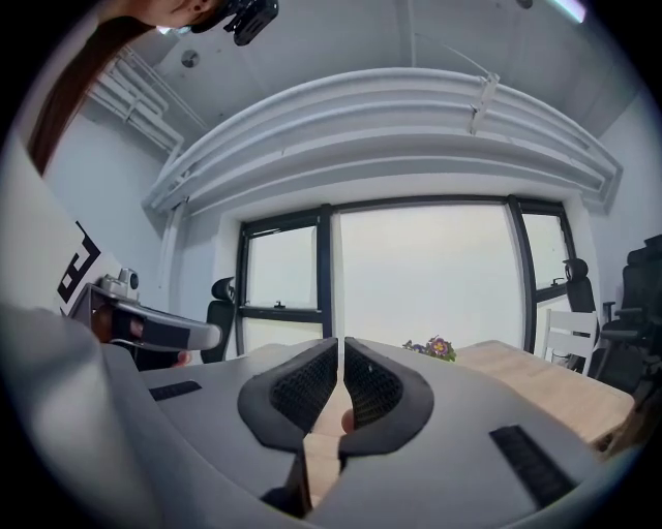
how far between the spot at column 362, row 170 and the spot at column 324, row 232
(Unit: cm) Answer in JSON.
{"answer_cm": 52.9}
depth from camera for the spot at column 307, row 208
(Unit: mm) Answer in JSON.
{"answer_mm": 1285}
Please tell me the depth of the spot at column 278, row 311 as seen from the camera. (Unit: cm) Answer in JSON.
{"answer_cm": 122.5}
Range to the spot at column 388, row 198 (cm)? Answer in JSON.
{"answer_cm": 115.6}
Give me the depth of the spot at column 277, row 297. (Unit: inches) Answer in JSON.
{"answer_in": 51.5}
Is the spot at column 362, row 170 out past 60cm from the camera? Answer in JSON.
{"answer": true}
